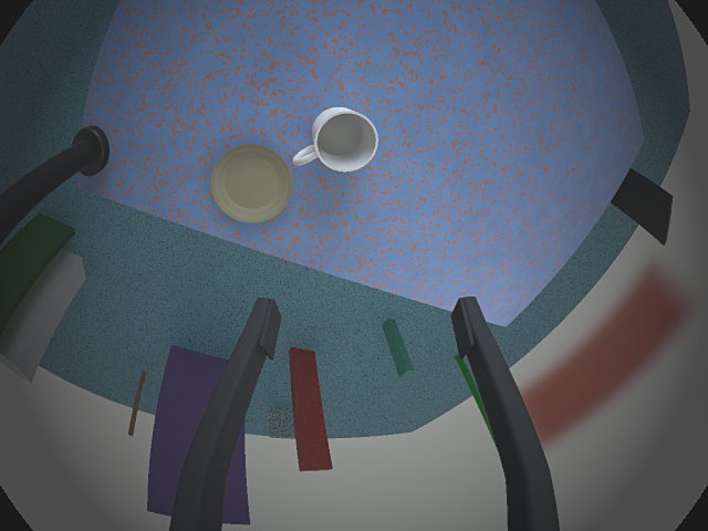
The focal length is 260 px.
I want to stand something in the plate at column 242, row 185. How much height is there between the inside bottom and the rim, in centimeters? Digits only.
1.0
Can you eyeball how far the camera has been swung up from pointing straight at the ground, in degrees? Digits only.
40
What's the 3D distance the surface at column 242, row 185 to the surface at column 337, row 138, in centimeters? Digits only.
16.8
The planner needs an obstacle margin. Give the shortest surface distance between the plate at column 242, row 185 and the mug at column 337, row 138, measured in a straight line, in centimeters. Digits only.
2.4
